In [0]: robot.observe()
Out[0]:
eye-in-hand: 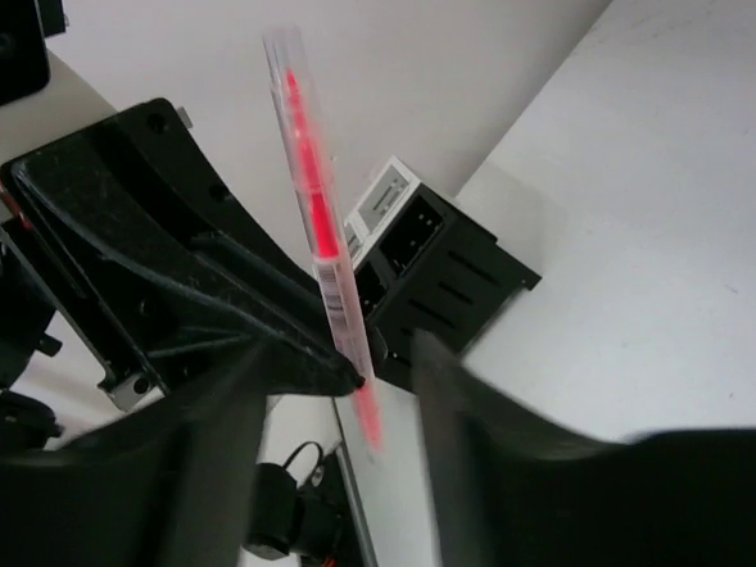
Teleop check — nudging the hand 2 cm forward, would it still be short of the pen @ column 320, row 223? No
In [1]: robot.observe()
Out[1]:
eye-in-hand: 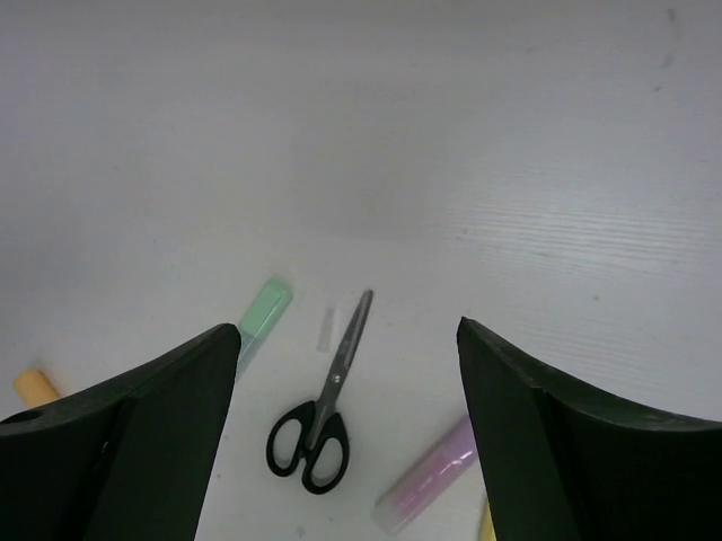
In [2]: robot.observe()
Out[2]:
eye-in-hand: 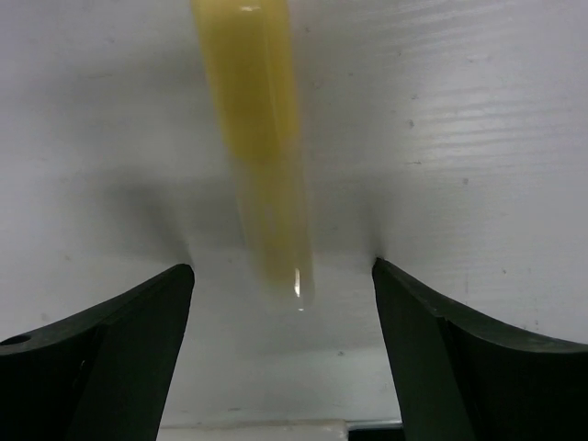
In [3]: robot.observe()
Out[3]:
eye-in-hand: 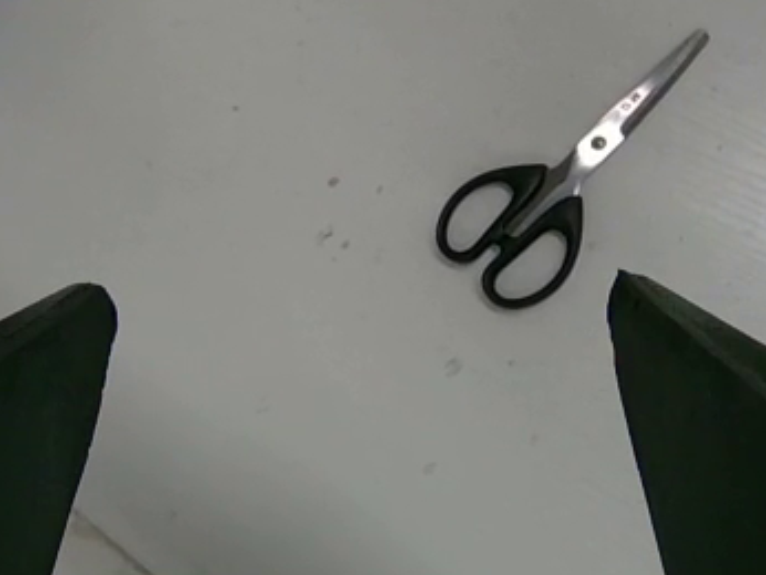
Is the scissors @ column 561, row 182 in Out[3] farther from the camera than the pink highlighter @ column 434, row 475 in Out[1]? Yes
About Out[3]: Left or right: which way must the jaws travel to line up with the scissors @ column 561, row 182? Right
